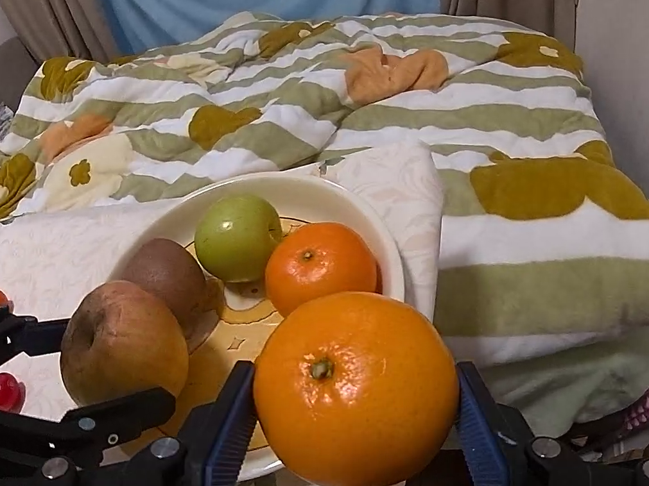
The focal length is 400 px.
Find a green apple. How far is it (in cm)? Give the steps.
Position in the image: (239, 231)
Endpoints: (216, 276), (257, 197)
Apparent span = √((257 - 216)² + (276 - 197)²) = 89 px
Real span ≈ 5.2 cm
Distance = focal length · real span / apparent span = 400 · 5.2 / 89 = 23.4 cm
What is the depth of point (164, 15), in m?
1.217
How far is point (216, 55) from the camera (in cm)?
93.3
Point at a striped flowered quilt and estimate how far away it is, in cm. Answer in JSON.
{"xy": [556, 254], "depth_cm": 35.2}
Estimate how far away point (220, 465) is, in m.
0.076
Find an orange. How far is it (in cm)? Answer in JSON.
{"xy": [357, 384], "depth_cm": 8.8}
